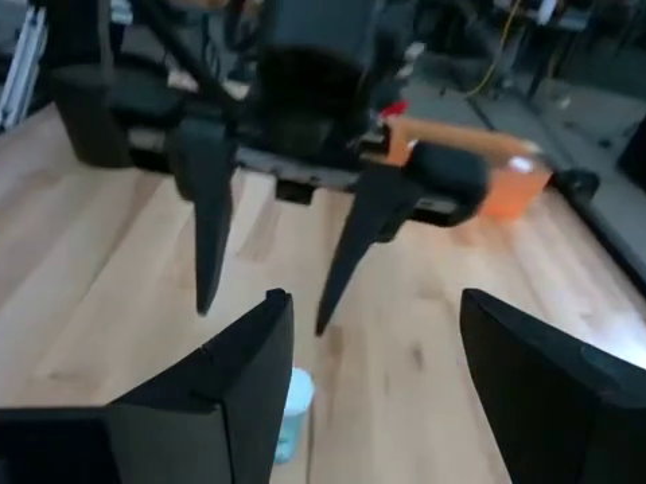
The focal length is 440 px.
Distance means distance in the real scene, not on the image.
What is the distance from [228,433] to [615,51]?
5.321 m

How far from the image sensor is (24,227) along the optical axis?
1.263 feet

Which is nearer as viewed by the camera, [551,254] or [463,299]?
[463,299]

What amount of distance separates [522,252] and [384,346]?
0.243m

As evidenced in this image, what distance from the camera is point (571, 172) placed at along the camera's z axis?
25.11 inches

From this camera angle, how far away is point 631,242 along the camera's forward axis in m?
2.285

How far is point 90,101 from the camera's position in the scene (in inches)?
16.64

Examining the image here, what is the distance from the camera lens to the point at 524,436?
0.077 metres

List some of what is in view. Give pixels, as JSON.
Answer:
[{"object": "bottle", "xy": [295, 404]}]

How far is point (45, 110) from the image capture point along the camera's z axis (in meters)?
0.561

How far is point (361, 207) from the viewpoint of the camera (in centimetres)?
20.1

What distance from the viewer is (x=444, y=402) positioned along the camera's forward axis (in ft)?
1.024

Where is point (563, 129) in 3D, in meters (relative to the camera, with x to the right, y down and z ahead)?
(2.074, -0.970, 3.664)

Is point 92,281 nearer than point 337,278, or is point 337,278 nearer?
point 337,278

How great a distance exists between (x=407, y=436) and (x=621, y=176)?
3.518 metres

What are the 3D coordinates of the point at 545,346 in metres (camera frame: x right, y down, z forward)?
(0.038, 0.018, 0.073)

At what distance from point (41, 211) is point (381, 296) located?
31.3cm

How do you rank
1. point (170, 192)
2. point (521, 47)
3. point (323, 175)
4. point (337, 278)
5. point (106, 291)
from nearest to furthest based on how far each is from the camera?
point (337, 278), point (323, 175), point (106, 291), point (170, 192), point (521, 47)
